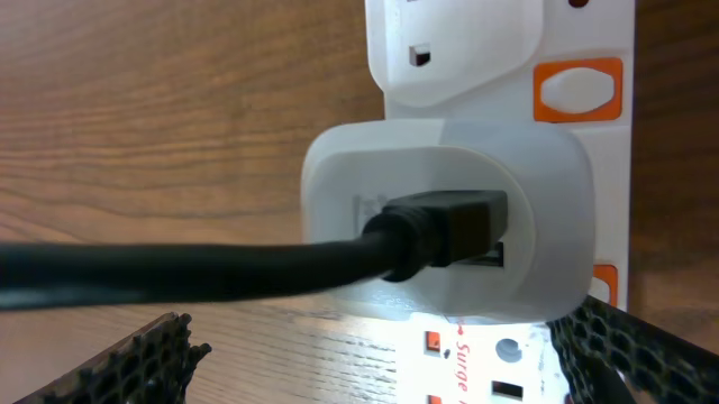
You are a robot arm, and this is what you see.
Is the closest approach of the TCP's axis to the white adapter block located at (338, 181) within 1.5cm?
no
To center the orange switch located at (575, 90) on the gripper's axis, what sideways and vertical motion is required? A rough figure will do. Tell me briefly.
It's 6cm right and 6cm up.
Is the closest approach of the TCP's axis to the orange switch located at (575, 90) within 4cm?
no
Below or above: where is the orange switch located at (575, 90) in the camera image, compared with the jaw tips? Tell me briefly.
The orange switch located at (575, 90) appears above the jaw tips in the camera image.
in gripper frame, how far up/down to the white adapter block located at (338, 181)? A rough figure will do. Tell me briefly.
Go 4cm up.
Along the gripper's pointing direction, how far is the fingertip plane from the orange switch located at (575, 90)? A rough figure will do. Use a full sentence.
Measured along the approach axis, the fingertips are short of the orange switch located at (575, 90) by 3cm.
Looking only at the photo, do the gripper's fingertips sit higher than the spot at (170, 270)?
No.
